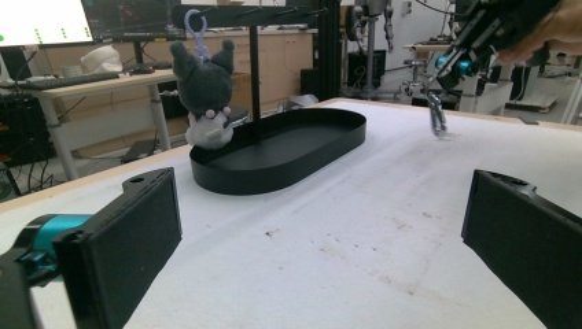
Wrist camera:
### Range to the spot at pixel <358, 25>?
The camera is 3384 millimetres from the spot at pixel <358, 25>.

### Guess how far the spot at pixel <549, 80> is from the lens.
Roughly 3526 millimetres from the viewpoint.

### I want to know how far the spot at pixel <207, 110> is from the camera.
The camera is 344 millimetres from the spot at pixel <207, 110>.

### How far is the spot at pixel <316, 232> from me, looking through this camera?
About 257 millimetres.

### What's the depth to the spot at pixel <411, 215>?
It's about 273 millimetres away.

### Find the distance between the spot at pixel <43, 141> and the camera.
I'd say 2146 millimetres.

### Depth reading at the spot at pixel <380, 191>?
I'd estimate 318 millimetres.

